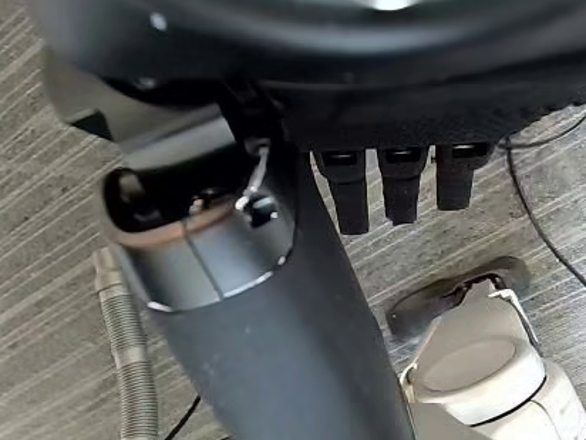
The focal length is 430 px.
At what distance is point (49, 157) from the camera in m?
0.74

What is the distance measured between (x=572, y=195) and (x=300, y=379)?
0.57 metres

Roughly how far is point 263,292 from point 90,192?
0.72 m

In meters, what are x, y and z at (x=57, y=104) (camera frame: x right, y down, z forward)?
(-0.036, -0.017, 0.073)

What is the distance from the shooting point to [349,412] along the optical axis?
0.09m

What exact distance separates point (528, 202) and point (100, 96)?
0.57 m

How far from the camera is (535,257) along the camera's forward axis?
0.54 metres

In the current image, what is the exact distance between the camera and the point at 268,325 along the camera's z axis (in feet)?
0.24

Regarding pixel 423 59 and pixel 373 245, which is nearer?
pixel 423 59

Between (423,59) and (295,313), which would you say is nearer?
(423,59)

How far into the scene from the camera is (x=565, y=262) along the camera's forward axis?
1.718 feet

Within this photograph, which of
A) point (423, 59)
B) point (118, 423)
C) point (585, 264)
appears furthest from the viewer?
point (118, 423)

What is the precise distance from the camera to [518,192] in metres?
0.54

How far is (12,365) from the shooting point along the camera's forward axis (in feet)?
2.65

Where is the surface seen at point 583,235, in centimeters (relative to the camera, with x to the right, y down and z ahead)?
(38.2, 2.0, 51.9)

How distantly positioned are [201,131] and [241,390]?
4.6 centimetres

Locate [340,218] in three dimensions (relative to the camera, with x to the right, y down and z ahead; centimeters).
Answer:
(1.8, 0.0, 16.2)

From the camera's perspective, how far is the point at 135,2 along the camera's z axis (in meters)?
0.05

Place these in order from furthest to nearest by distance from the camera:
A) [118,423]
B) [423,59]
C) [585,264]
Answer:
[118,423] > [585,264] > [423,59]

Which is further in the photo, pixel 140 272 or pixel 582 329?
pixel 582 329

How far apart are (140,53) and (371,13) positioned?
2.9 cm

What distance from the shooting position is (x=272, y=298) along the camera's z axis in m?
0.07

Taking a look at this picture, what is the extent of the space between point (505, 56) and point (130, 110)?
0.174ft
